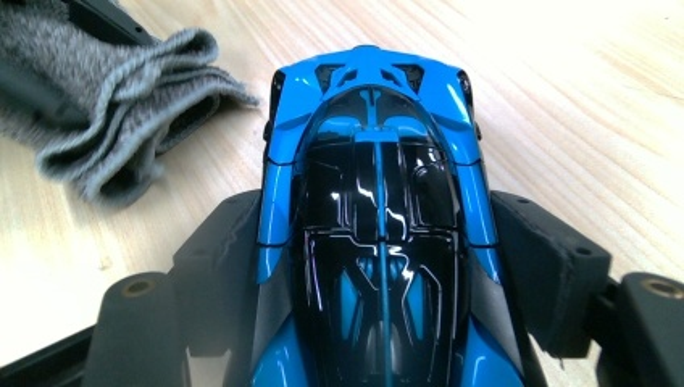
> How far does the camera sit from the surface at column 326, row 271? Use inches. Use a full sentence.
The surface at column 326, row 271 lies at roughly 2.9 inches from the camera.
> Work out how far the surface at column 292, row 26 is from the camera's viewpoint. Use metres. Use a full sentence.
The surface at column 292, row 26 lies at roughly 0.208 metres from the camera.
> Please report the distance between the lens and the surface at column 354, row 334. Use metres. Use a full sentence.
Along the camera's viewing axis, the surface at column 354, row 334 is 0.070 metres out.
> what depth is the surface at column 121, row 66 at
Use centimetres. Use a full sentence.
In this image, the depth of the surface at column 121, row 66 is roughly 13.3 centimetres.
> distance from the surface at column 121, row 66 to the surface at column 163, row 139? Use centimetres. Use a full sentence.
Measured point to point, the surface at column 121, row 66 and the surface at column 163, row 139 are 4.1 centimetres apart.
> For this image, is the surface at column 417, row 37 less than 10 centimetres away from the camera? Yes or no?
no
